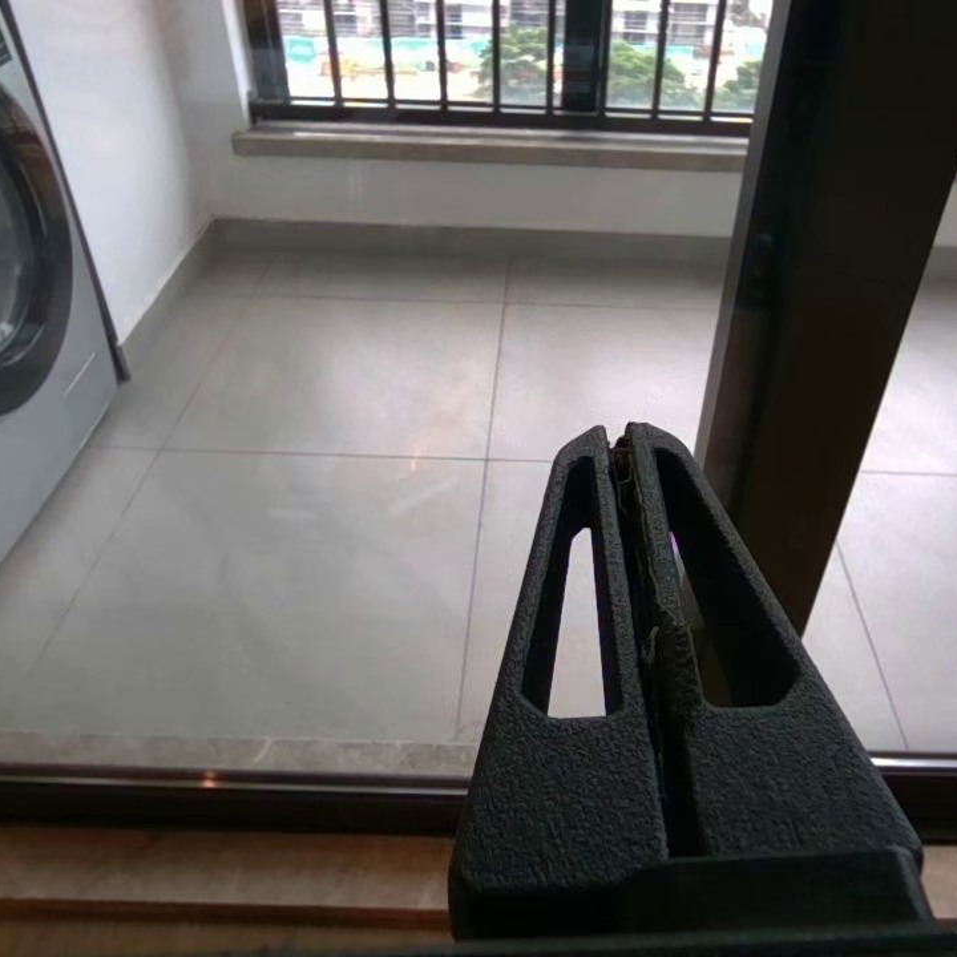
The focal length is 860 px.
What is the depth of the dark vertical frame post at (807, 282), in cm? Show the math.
Physical size ≈ 12.2 cm
Endpoints: (731, 258), (908, 315)
Apparent size = sqrt((908 - 731)^2 + (315 - 258)^2) = 186 px
Depth = focal length * physical size / apparent size = 860 * 12.2 / 186 = 56.4 cm
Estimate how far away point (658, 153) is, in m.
2.081
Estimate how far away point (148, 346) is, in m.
1.810
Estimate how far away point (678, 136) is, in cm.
211.9
